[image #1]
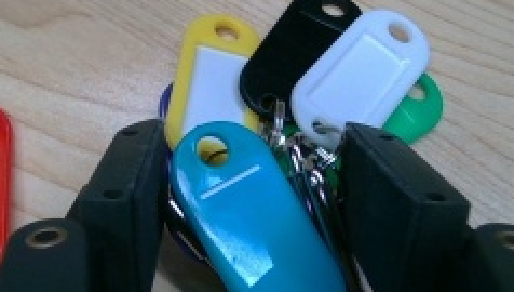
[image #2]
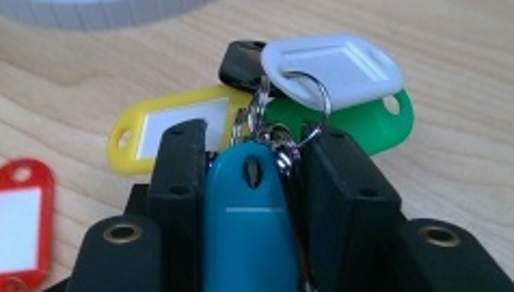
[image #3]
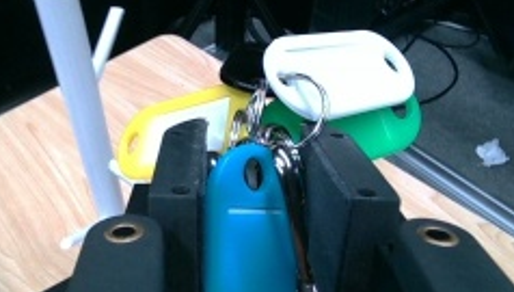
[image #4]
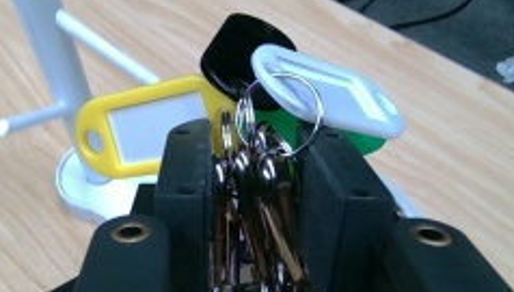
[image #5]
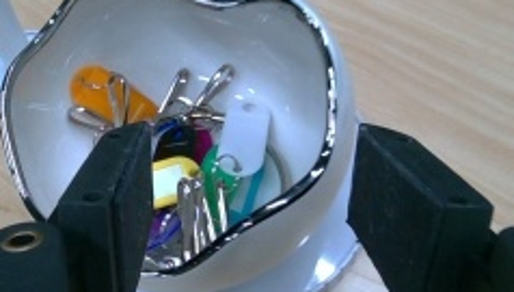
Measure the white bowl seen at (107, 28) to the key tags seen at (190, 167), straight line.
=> 77 mm.
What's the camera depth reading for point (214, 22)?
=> 227 mm.
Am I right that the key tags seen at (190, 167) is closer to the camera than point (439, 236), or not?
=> No.
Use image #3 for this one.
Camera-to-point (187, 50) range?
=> 613 mm.
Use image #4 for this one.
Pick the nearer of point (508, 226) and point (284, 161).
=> Point (284, 161).
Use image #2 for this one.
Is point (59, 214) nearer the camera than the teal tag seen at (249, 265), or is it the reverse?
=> The teal tag seen at (249, 265).
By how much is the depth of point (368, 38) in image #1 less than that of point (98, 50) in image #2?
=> 62 mm.
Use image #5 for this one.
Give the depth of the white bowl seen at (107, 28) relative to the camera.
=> 213 mm.
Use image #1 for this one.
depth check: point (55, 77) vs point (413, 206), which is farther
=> Point (55, 77).
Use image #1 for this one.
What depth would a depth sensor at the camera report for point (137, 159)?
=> 77 mm.
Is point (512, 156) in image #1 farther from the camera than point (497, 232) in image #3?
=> No.
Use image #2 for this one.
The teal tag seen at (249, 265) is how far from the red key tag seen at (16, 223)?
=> 91 mm.
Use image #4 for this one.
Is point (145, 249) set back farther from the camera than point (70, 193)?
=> No.
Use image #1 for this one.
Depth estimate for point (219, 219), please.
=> 91 mm.
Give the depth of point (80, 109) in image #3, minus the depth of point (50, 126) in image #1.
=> 135 mm.
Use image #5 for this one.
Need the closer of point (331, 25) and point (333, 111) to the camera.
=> Point (333, 111).
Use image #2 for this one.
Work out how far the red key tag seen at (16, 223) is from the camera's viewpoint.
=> 138 mm.
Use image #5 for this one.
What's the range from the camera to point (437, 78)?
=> 294 mm.
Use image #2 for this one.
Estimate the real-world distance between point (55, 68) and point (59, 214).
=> 62 mm.
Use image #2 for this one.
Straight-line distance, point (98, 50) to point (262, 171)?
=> 117 mm.
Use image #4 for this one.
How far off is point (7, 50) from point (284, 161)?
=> 376 mm.
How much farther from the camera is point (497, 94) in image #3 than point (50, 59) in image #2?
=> 1459 mm.
